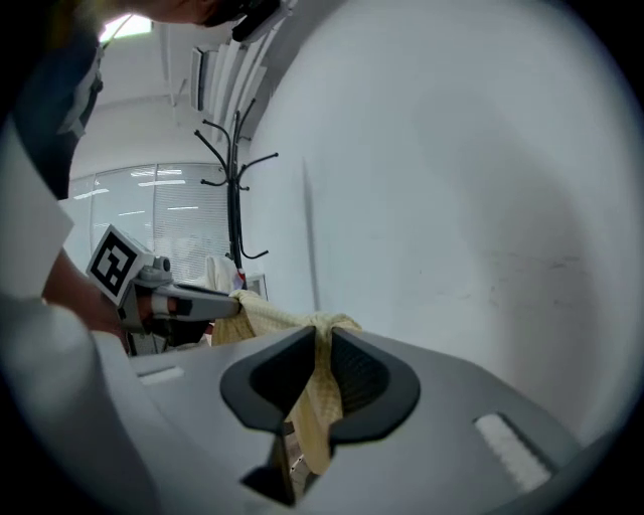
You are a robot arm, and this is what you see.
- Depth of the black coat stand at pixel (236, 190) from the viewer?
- I'd estimate 56.2cm.
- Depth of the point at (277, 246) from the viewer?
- I'd estimate 123.2cm.
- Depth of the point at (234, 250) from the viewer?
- I'd estimate 57.5cm.
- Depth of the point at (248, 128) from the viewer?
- I'd estimate 191.1cm.
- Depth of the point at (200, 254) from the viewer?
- I'd estimate 174.6cm.
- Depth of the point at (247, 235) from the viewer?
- I'd estimate 202.6cm.
